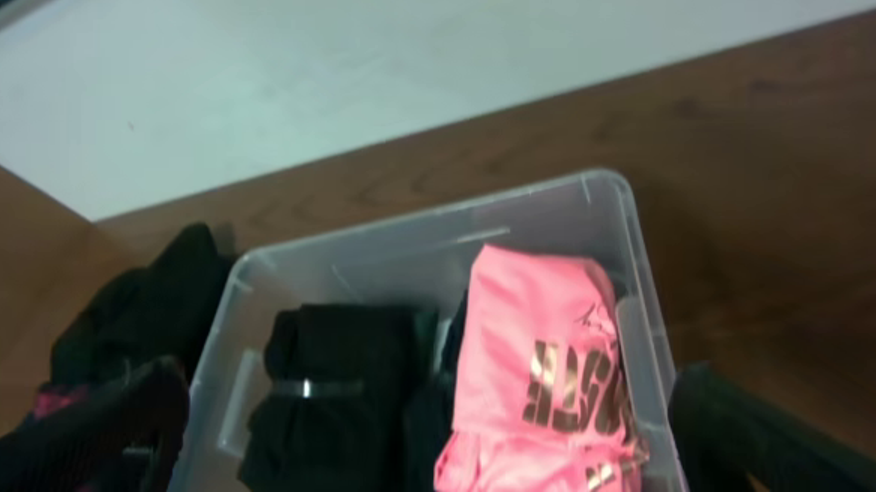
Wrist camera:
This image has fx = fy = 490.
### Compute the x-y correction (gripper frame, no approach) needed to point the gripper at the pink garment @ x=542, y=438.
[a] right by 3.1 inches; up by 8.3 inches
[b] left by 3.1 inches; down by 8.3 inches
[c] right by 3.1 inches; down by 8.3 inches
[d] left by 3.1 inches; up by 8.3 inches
[c] right by 3.1 inches; down by 8.3 inches

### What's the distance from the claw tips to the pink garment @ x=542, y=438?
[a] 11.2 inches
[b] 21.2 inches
[a] 11.2 inches

